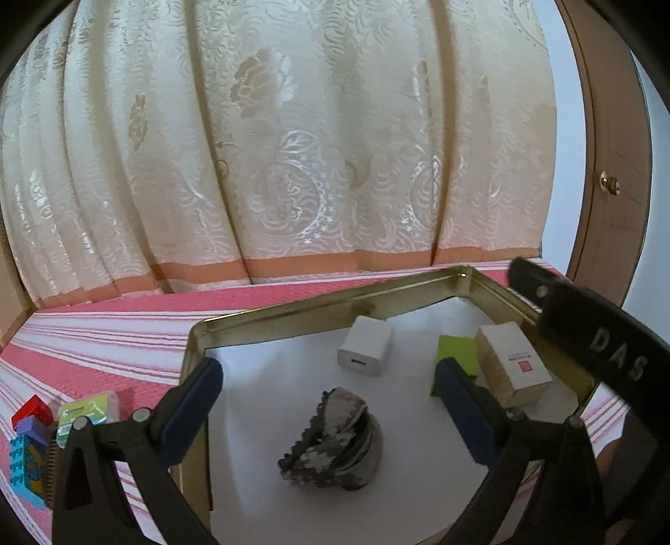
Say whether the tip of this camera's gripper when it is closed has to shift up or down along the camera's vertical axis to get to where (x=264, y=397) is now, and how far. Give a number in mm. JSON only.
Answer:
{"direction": "down", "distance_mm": 52}

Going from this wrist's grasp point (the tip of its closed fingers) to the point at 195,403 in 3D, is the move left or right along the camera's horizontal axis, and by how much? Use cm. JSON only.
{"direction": "left", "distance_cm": 4.9}

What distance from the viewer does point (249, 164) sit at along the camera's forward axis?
10.78 inches

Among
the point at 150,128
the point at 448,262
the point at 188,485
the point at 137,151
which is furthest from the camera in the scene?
the point at 448,262

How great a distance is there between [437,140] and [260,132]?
8.56 inches

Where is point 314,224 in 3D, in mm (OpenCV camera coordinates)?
(-16, -79, 318)

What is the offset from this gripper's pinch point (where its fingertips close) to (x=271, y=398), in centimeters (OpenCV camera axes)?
(-4.4, 5.2, 5.2)

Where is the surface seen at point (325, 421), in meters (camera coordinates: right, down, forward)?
(-0.001, 0.079, 0.136)

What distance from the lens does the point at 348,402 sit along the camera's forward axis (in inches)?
5.73

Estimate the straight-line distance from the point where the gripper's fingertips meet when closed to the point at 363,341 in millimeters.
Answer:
82

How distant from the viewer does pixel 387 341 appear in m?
0.205

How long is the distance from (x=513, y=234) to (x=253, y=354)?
434 millimetres

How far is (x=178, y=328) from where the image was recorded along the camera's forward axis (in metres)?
0.271

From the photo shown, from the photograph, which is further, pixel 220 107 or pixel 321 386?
pixel 220 107

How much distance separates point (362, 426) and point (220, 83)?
0.367 m

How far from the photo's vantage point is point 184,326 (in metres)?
0.275

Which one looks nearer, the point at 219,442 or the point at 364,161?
the point at 219,442

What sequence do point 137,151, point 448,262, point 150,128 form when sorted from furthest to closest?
1. point 448,262
2. point 137,151
3. point 150,128

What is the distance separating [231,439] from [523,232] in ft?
1.648

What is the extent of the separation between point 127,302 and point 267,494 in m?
0.374

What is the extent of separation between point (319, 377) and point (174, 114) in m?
0.324

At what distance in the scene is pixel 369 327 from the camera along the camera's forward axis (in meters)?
0.220

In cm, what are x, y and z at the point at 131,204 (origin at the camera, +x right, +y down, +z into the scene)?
(-29.5, -12.3, 28.8)

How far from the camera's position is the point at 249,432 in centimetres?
15.7

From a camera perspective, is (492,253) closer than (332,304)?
No

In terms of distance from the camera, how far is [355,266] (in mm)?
360

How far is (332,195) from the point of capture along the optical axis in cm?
29.8
